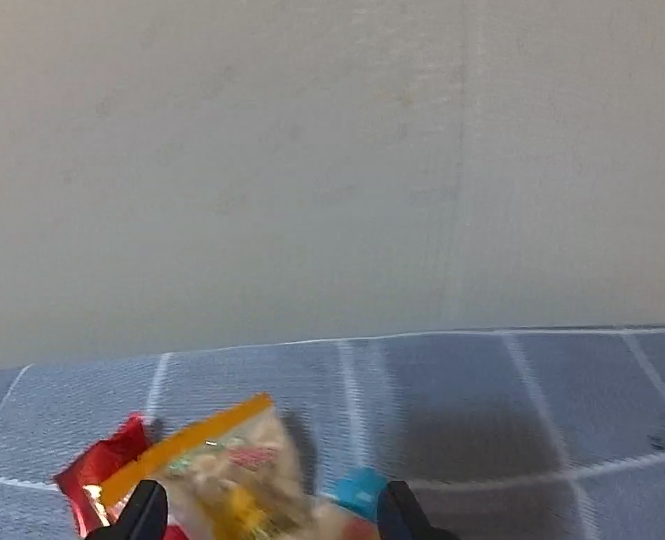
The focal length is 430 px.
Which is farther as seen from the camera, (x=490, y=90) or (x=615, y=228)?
(x=615, y=228)

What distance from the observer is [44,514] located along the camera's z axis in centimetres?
13.7

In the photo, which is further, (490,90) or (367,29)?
(490,90)

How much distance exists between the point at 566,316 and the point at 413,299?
0.138 meters

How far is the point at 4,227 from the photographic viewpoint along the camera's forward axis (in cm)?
22.3

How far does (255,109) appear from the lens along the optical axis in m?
0.220

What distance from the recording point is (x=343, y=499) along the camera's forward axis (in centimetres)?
15.6

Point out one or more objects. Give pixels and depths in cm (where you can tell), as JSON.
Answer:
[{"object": "table", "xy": [588, 438], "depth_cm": 18.1}, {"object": "orange-edged snack bag", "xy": [274, 527], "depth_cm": 11.3}, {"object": "red candy", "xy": [106, 474]}]

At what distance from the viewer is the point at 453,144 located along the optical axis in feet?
0.793

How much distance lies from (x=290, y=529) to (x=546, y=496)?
11.8 centimetres

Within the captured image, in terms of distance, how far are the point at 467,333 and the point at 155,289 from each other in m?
0.197

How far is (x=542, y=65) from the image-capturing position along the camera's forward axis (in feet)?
0.718

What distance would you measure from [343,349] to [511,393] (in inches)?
3.79

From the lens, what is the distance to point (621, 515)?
0.465 feet

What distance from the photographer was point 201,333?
0.284m

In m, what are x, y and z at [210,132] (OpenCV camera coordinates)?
(-0.063, -0.078, 0.222)

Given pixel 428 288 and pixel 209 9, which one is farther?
pixel 428 288

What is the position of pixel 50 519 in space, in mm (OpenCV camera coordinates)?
(-125, 105, 136)
